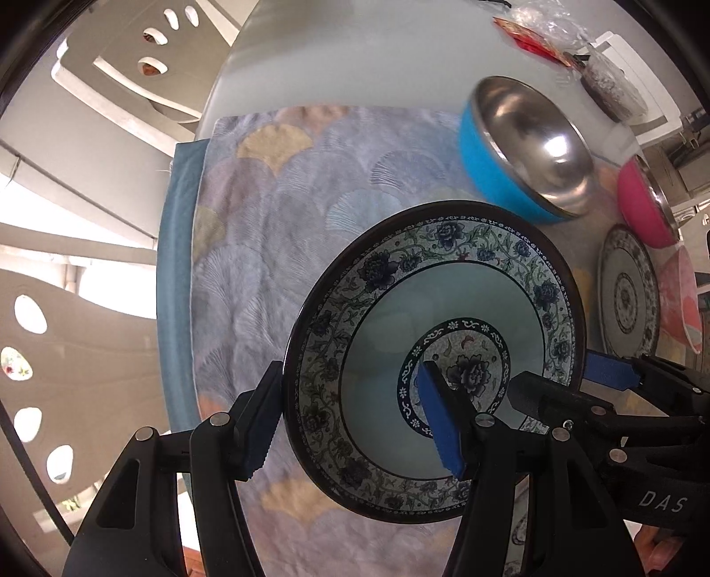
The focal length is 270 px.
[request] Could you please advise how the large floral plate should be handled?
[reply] Grip the rim gently, keep level
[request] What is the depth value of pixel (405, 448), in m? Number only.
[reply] 0.126
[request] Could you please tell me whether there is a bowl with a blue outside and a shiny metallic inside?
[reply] Yes, there is a bowl like that.
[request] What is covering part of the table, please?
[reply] A cloth with a scallop pattern
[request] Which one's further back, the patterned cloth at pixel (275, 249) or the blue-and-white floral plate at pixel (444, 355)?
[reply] patterned cloth
